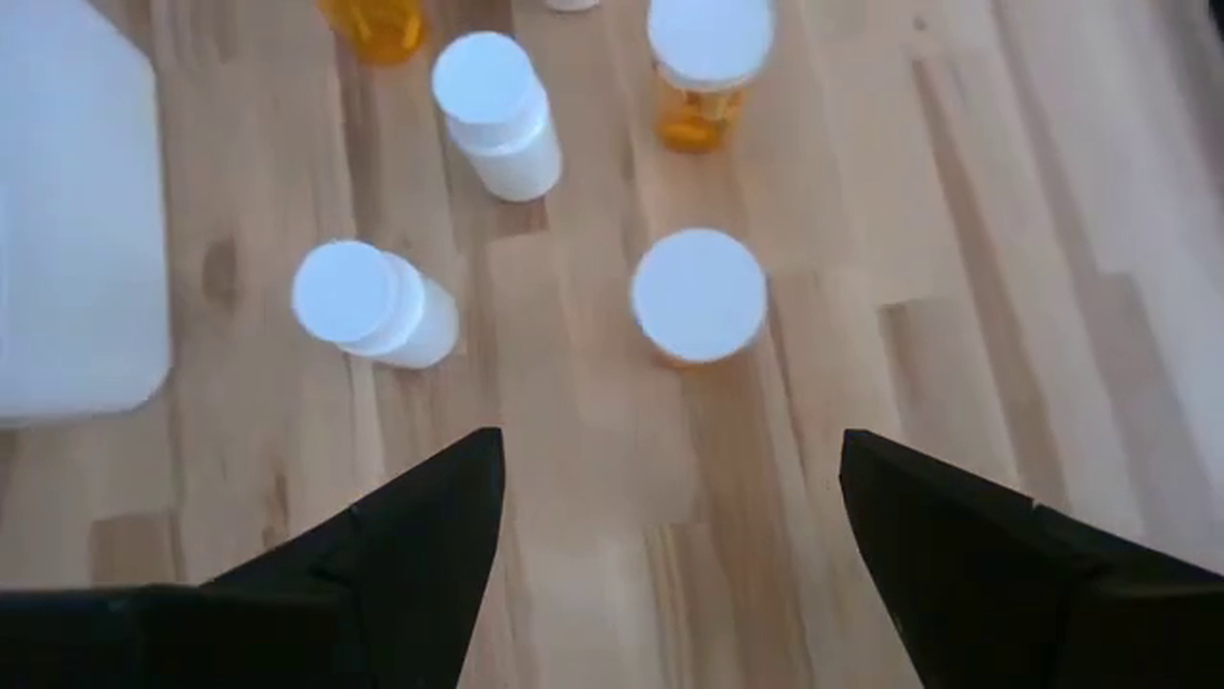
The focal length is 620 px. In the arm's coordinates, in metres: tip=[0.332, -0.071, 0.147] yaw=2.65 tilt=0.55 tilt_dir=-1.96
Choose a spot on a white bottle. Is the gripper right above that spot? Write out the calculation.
White bottle: pixel (490, 96)
Going straight down, the gripper lands at: (669, 459)
Gap right in the picture: about -0.062 m
Gap up in the picture: about 0.124 m
Picture right, in the arm's axes = (cos(yaw), sin(yaw)) = (cos(2.65), sin(2.65)) = (-0.882, 0.472)
Picture up, in the arm's axes = (-sin(yaw), cos(yaw)) = (-0.472, -0.882)
Move = gap right * picture right + gap up * picture up = -0.062 * (-0.882, 0.472) + 0.124 * (-0.472, -0.882) = (-0.004, -0.139) m
Target = tip + move = (0.332, -0.071) + (-0.004, -0.139) = (0.328, -0.210) m
Length of the move = sqrt((-0.004)^2 + (-0.139)^2) = 0.139 m
Lined up (within 0.02 m)? 0.139 >= 0.02, so no
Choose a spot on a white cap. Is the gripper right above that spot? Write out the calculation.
White cap: pixel (699, 297)
Going straight down, the gripper lands at: (669, 459)
Gap right in the picture: about 0.010 m
Gap up in the picture: about 0.053 m
Picture right, in the arm's axes = (cos(yaw), sin(yaw)) = (cos(2.65), sin(2.65)) = (-0.882, 0.472)
Picture up, in the arm's axes = (-sin(yaw), cos(yaw)) = (-0.472, -0.882)
Move = gap right * picture right + gap up * picture up = 0.010 * (-0.882, 0.472) + 0.053 * (-0.472, -0.882) = (-0.034, -0.042) m
Target = tip + move = (0.332, -0.071) + (-0.034, -0.042) = (0.298, -0.113) m
Length of the move = sqrt((-0.034)^2 + (-0.042)^2) = 0.054 m
Lined up (within 0.02 m)? 0.054 >= 0.02, so no
